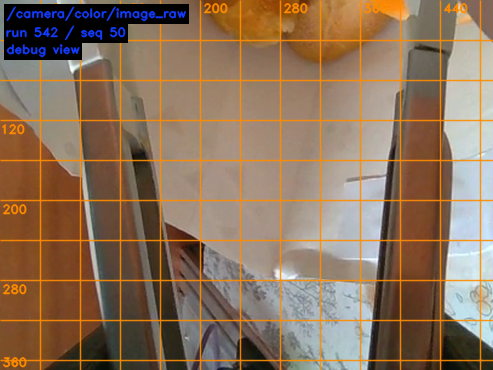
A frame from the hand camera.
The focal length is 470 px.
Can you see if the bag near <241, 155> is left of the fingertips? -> yep
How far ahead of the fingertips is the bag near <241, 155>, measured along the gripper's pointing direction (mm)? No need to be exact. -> 147 millimetres
